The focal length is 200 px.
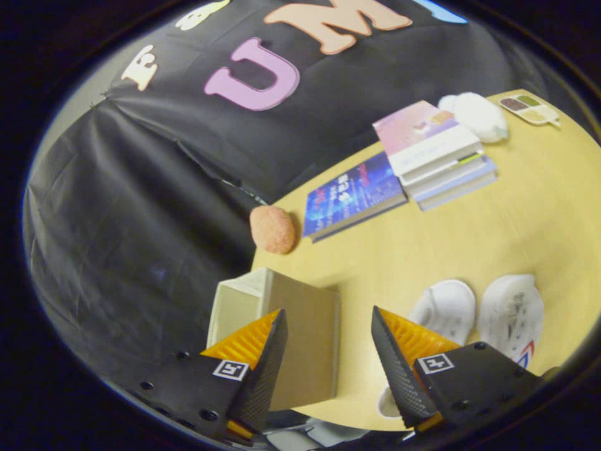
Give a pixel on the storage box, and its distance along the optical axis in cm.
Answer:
[308, 338], 26.7 cm

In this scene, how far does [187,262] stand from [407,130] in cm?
78.0

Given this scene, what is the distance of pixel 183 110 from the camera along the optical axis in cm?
57.6

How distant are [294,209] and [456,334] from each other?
60.7 centimetres

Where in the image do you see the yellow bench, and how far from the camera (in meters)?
(486,225), 0.214 meters

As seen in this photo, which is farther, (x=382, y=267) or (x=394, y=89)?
(x=394, y=89)

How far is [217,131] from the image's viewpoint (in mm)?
680

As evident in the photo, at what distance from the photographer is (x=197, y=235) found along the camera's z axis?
713 mm

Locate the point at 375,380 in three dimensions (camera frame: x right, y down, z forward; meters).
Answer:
(0.102, 0.272, 0.210)

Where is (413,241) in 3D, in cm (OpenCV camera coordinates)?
(19.0, 3.0, 30.9)

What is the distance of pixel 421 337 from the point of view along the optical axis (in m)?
0.081

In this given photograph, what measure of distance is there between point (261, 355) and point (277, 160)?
0.797 m

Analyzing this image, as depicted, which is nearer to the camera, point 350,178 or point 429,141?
point 429,141

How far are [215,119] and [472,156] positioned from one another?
2.626 ft

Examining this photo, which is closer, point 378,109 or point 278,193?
point 378,109

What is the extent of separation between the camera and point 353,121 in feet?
1.949

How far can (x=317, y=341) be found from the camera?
27.5cm

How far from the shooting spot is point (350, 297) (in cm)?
34.5

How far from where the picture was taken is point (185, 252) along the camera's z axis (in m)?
0.652
